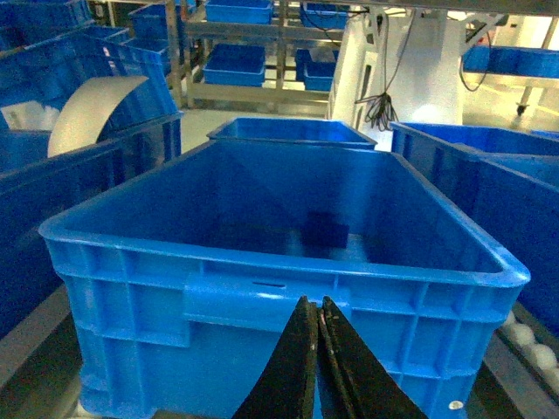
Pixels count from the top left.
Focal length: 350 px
[INFO] distance from camera to the spot at pixel 369,100: 122 cm
[INFO] the spot at pixel 436,379-the spot at pixel 75,62 closer to camera: the spot at pixel 436,379
[INFO] camera range gap the spot at pixel 320,236 over the spot at pixel 396,347: 36 cm
[INFO] point-to-point distance the spot at pixel 369,100–the spot at pixel 436,379: 112 cm
[INFO] estimated depth of the spot at pixel 205,346: 25 cm
[INFO] the spot at pixel 205,346 / the spot at pixel 75,62 distance: 59 cm
[INFO] the spot at pixel 393,31 distance from the spot at pixel 320,236: 91 cm
[INFO] measured depth of the spot at pixel 393,31: 116 cm
